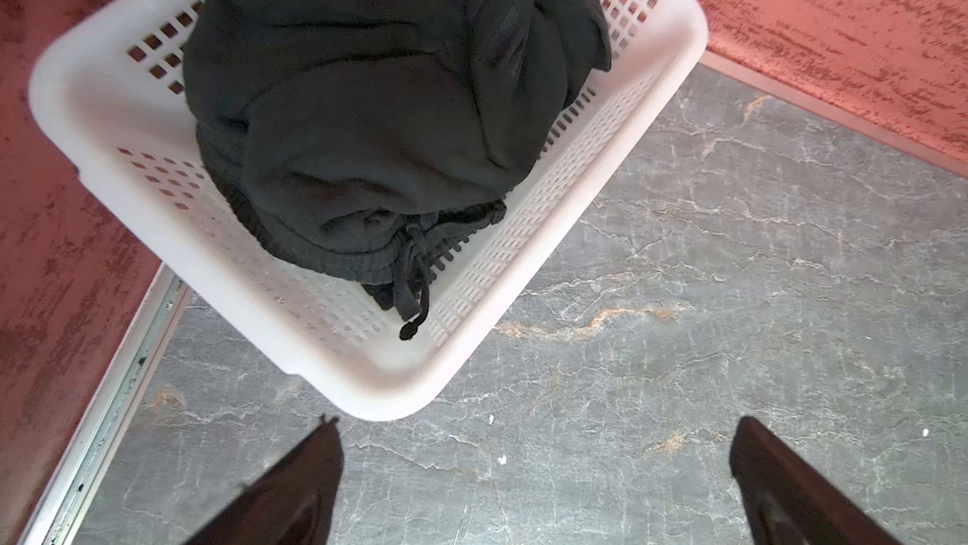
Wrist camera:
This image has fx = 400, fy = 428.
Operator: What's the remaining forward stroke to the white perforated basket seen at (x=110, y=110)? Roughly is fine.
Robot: 7 inches.
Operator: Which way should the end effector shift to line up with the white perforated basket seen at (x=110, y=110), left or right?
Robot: Left.
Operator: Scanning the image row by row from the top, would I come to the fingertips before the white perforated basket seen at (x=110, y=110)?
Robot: No.
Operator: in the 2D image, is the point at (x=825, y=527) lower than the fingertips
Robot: Yes.
